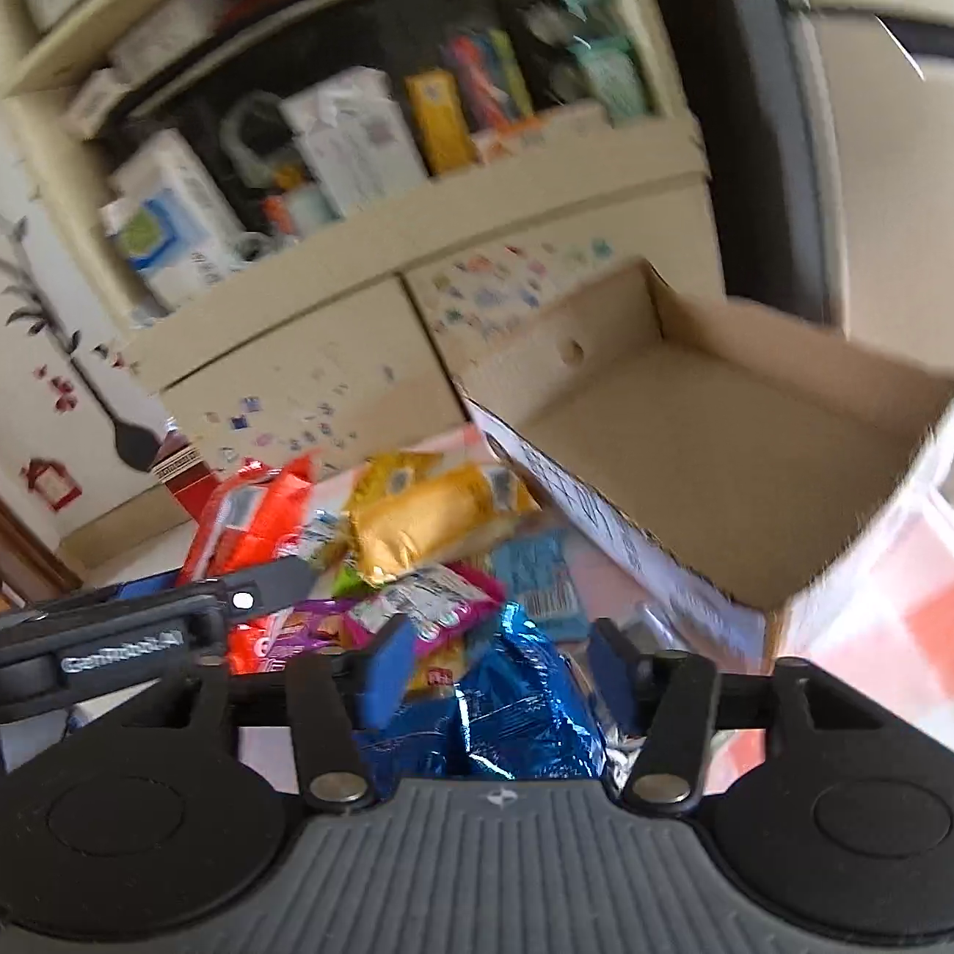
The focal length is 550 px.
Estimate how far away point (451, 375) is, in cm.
47.5
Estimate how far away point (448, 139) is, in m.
0.363
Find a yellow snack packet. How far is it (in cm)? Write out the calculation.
Pixel: (437, 521)
Endpoints: (352, 553), (526, 486)
Apparent size = sqrt((526 - 352)**2 + (553 - 486)**2) = 186 px
Real size ~ 11.9 cm
Depth = focal length * real size / apparent size = 550 * 11.9 / 186 = 35.2 cm
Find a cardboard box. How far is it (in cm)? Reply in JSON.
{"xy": [738, 455], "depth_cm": 33.3}
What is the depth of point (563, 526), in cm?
34.7
